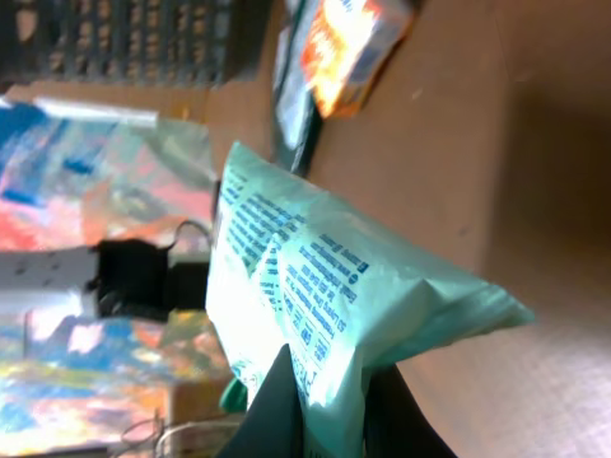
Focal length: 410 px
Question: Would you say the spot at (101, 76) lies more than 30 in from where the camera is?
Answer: No

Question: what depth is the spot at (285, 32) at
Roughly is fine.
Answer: Measured from the camera, the spot at (285, 32) is 14 in away.

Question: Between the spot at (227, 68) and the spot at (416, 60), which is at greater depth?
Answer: Between the spot at (227, 68) and the spot at (416, 60), the one lying at greater depth is the spot at (227, 68).

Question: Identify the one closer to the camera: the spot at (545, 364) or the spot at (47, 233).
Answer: Comparing the spot at (545, 364) and the spot at (47, 233), the smaller distance from the camera belongs to the spot at (545, 364).

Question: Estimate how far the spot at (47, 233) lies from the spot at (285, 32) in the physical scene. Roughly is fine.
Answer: A string stretched from the spot at (285, 32) to the spot at (47, 233) would measure 38 in.

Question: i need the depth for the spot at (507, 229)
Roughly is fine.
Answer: The camera is separated from the spot at (507, 229) by 6 in.

